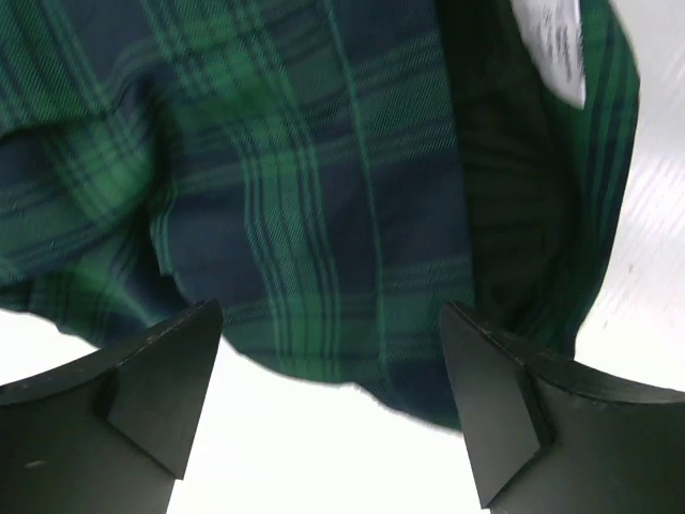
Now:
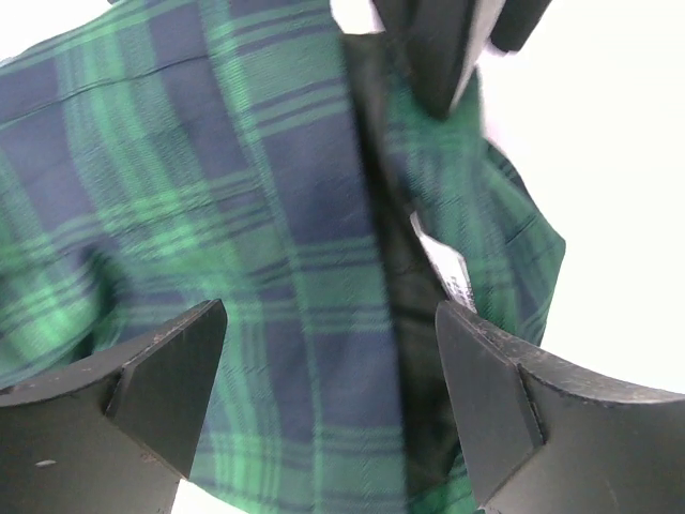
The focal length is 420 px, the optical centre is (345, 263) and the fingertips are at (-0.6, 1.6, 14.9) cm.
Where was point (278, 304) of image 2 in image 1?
[335, 144]
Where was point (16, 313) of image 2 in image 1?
[77, 169]
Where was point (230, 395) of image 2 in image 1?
[288, 252]
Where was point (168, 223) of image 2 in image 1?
[222, 49]
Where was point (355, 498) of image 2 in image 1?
[423, 335]
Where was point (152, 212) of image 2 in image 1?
[205, 36]
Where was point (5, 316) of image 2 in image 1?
[68, 172]
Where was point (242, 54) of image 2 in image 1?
out of view
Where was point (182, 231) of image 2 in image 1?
[236, 59]
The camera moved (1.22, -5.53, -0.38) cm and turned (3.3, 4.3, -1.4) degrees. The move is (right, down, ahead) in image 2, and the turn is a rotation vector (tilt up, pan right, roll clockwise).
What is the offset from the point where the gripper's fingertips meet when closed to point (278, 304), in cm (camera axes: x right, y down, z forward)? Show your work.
Match in image 1: (335, 144)
Lens distortion: small
Corrected for the turn = (335, 144) rotated by (-3.3, -4.3, 1.4) degrees = (306, 169)
Shift in y = 169 - 304 = -135 px
Pixels from centre = 169 - 263 = -94 px
Depth = (focal length * move down - pixels from centre * move ahead) / shift = (420 * (-5.53) - (-94) * (-0.38)) / (-135) = (-2322.6 - 35.72) / (-135) = -2358.32 / (-135) = 17.5 cm
Right of the camera = (x - centre x) * depth / focal length = (278 - 345) * 17.5 / 420 = -2.8 cm
Down from the camera = (y - centre y) * depth / focal length = (304 - 263) * 17.5 / 420 = 1.7 cm
Offset = (right, down, depth) - fingertips = (-2.8, 1.7, 17.5) - (-0.6, 1.6, 14.9) = (-2.2, 0.1, 2.6) cm
Is that point where the fingertips would close? no
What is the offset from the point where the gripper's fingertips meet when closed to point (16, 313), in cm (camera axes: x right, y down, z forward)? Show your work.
Match in image 1: (77, 169)
Lens distortion: small
Corrected for the turn = (77, 169) rotated by (-3.3, -4.3, 1.4) degrees = (36, 183)
Shift in y = 183 - 313 = -130 px
Pixels from centre = 183 - 263 = -80 px
Depth = (focal length * move down - pixels from centre * move ahead) / shift = (420 * (-5.53) - (-80) * (-0.38)) / (-130) = (-2322.6 - 30.4) / (-130) = -2353 / (-130) = 18.1 cm
Right of the camera ~ -14.4 cm
Down from the camera ~ 2.2 cm
Offset = (right, down, depth) - fingertips = (-14.4, 2.2, 18.1) - (-0.6, 1.6, 14.9) = (-13.8, 0.6, 3.2) cm
Is that point where the fingertips would close? no
